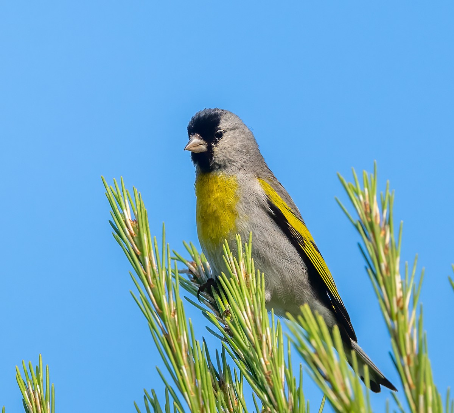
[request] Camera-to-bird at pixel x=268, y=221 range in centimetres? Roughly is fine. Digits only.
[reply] 24
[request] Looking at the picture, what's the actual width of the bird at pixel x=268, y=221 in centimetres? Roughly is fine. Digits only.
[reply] 4
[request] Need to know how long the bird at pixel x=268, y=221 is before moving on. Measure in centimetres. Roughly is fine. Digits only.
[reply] 11
